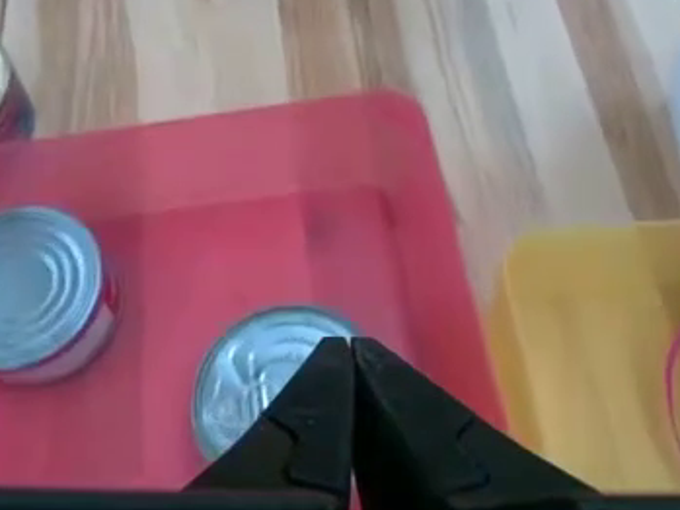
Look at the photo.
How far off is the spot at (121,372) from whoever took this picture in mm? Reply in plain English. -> 305 millimetres, roughly.
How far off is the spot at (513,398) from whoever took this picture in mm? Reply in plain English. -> 306 millimetres, roughly.
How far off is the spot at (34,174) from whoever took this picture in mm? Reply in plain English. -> 296 millimetres, roughly.
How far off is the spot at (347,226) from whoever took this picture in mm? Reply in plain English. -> 340 millimetres, roughly.
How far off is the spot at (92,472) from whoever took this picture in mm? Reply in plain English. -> 287 millimetres, roughly.
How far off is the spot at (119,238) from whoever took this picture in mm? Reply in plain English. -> 332 millimetres, roughly.
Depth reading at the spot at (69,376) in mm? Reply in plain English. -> It's about 299 millimetres away.
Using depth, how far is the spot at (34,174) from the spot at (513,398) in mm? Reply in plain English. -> 253 millimetres
